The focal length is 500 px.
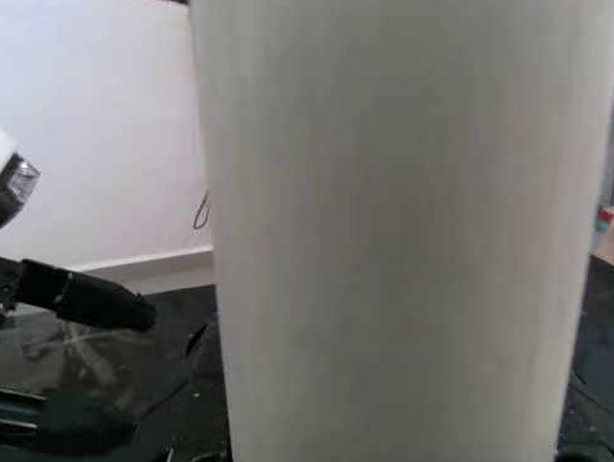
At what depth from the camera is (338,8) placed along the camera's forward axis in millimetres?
43

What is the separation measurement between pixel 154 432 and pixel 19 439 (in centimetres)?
16.6

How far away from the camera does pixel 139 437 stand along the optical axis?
0.207 feet

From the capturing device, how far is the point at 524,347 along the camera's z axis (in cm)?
5.2

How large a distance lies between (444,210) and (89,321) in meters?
0.253

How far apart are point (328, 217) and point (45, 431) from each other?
7.74 inches

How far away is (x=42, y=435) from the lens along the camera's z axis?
194mm

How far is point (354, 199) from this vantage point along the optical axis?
47 mm

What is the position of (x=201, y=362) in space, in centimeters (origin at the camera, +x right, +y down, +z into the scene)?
(-1.6, 1.9, 7.3)

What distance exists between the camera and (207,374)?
71 millimetres

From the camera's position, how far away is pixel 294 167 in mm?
48

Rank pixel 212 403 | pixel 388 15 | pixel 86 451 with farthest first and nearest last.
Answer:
1. pixel 86 451
2. pixel 212 403
3. pixel 388 15

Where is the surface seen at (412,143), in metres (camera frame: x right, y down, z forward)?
(0.009, -0.008, 0.045)

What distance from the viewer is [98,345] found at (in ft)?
1.030

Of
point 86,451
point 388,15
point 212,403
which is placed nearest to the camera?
point 388,15

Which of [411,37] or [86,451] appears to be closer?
[411,37]

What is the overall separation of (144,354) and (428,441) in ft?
0.971

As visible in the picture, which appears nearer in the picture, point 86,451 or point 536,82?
point 536,82

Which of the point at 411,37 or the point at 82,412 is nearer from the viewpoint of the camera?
the point at 411,37

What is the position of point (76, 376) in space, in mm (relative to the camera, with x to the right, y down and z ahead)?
(-133, 84, 286)

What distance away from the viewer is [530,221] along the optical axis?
4.8 cm

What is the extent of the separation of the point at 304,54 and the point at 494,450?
44mm

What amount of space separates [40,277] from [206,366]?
0.677 feet
